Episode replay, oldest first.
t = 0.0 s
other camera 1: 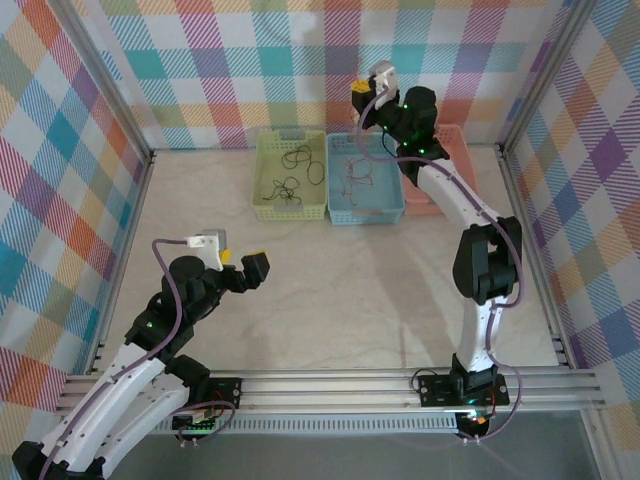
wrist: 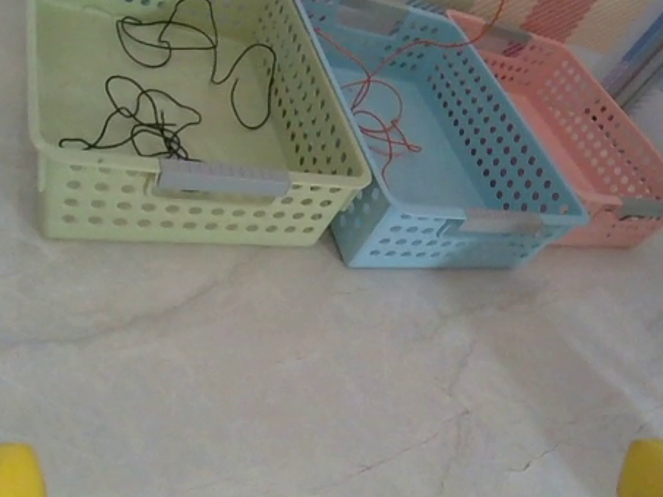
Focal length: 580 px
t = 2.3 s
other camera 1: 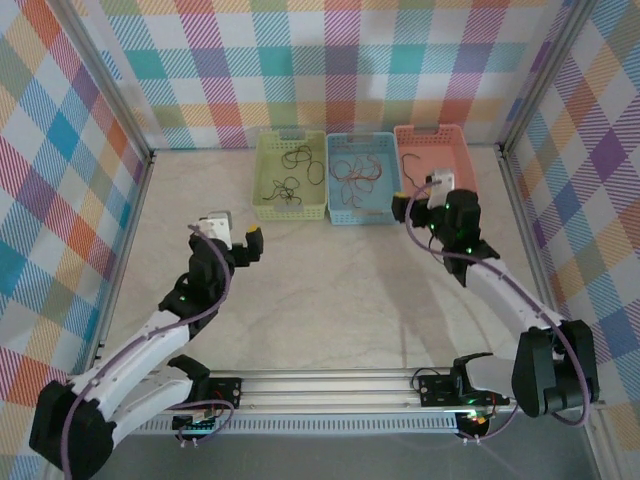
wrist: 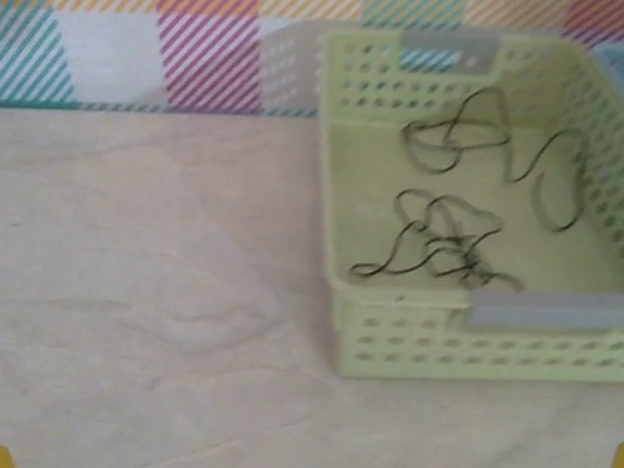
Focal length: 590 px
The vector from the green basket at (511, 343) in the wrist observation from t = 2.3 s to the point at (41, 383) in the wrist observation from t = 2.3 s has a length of 10.0 inches.
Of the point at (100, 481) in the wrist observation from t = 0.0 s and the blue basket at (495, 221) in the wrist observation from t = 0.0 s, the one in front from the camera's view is the point at (100, 481) in the wrist observation from t = 0.0 s.
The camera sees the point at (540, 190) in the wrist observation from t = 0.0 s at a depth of 20.5 inches.
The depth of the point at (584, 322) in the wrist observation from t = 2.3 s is 10.6 inches.
